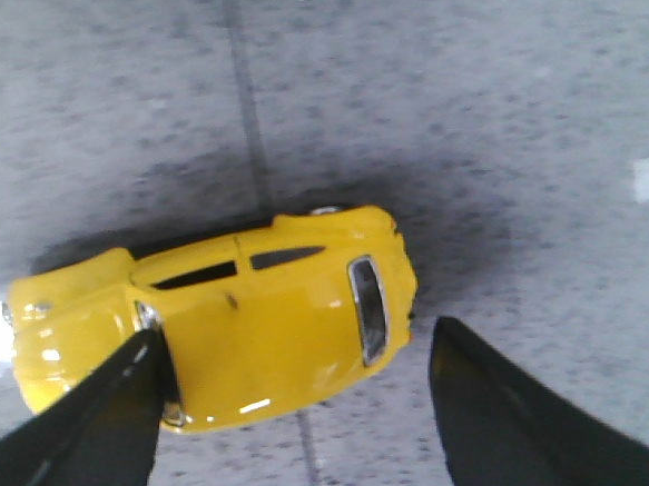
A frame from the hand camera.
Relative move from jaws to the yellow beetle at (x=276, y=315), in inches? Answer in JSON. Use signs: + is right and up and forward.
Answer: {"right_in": -0.2, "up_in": 0.4, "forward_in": 0.2}
